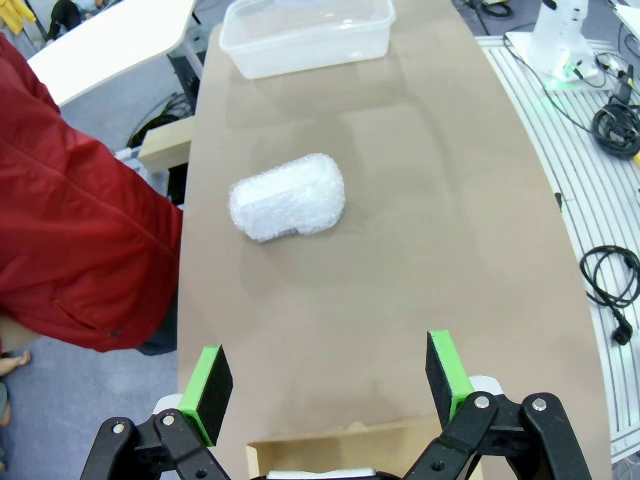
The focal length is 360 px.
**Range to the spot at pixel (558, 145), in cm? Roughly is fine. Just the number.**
67

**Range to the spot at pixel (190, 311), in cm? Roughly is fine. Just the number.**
51

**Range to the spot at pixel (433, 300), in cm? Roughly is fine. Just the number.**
46

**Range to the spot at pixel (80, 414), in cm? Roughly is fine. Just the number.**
140

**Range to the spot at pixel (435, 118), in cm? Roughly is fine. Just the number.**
57

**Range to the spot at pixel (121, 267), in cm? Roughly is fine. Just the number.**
54

